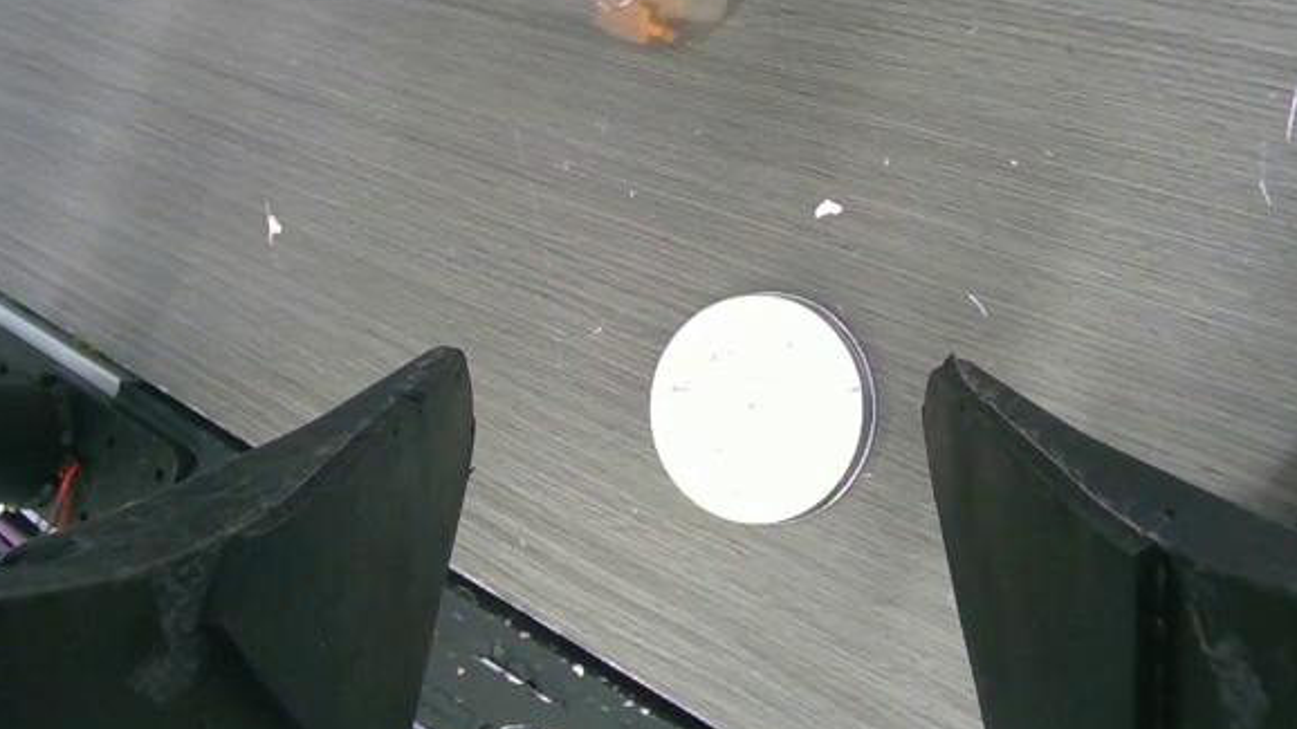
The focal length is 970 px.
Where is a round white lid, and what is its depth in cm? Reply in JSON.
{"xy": [764, 375], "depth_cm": 34.8}
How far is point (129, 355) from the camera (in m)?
0.499
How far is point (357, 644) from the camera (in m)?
0.102
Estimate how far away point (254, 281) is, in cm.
47.1
